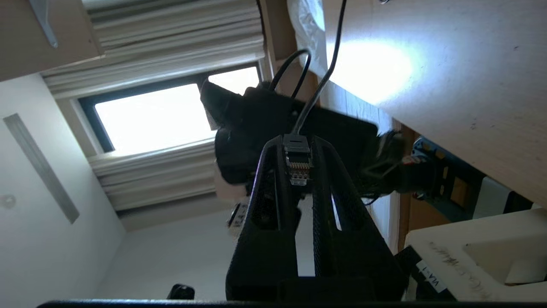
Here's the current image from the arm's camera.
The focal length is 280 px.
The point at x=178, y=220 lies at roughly 11.7 feet from the camera.
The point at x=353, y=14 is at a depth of 2.6 feet.
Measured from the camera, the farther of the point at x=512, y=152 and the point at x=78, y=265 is the point at x=78, y=265.
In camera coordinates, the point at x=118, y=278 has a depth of 9.5 feet.
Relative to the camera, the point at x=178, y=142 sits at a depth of 10.8 feet.
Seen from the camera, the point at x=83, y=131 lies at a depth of 9.9 feet.
